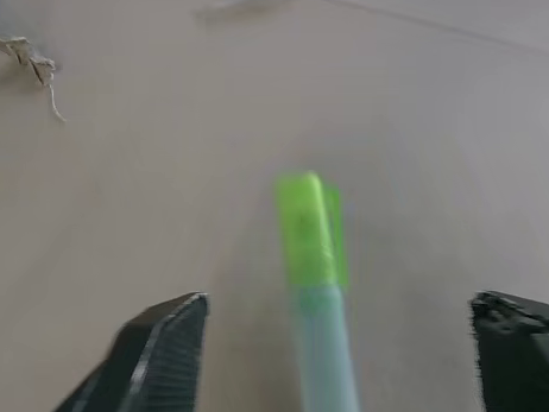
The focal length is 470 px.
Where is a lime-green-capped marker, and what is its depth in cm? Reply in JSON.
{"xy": [319, 308], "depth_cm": 11.2}
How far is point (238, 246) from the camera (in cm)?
14.2
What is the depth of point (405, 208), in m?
0.14
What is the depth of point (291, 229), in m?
0.12
